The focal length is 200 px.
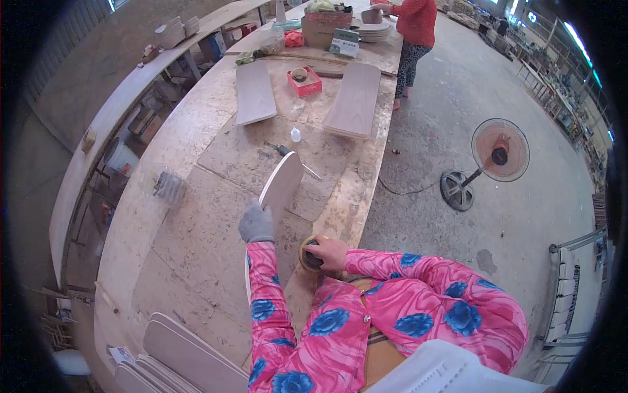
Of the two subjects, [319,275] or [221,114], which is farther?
[221,114]

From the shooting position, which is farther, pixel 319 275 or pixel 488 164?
pixel 488 164

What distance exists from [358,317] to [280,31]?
4.670 feet

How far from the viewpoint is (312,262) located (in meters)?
0.55

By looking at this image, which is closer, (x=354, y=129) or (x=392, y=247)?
(x=354, y=129)

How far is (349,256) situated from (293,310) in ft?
0.88

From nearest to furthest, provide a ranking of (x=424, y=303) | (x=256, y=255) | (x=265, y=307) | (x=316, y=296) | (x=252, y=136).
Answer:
(x=424, y=303) < (x=265, y=307) < (x=256, y=255) < (x=316, y=296) < (x=252, y=136)

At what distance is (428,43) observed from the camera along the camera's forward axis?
1106 mm

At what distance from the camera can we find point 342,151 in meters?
0.74

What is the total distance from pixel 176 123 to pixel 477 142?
1.85 metres

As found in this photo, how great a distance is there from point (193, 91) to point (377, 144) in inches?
44.81

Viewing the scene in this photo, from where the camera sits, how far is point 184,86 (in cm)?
217.1

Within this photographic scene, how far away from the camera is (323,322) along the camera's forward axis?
27.2 centimetres

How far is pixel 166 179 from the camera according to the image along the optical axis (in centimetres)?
60.0

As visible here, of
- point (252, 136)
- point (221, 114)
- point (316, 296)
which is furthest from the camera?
point (221, 114)

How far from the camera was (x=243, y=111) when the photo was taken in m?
0.79

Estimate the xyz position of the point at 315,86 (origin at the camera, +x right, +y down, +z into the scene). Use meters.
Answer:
(0.004, -0.505, 0.840)

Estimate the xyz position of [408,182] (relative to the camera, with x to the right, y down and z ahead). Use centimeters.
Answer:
(77.5, -10.0, 153.4)

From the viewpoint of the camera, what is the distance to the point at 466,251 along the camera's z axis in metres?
1.26

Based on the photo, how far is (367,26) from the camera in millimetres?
849

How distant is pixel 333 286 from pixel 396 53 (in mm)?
1365

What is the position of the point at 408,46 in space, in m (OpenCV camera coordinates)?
(0.776, -1.237, 1.201)

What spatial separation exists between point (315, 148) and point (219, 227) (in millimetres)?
458
